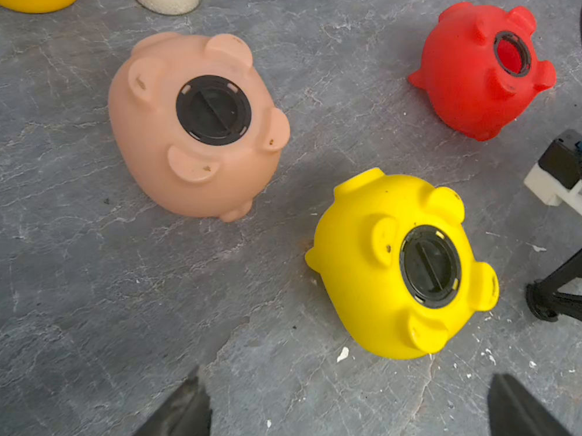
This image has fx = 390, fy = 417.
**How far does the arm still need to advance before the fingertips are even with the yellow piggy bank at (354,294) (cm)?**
11.4

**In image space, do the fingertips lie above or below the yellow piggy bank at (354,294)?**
below

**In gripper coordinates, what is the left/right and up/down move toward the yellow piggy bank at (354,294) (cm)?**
right by 0.4 and down by 7.9

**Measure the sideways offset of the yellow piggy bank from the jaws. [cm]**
right by 0.4

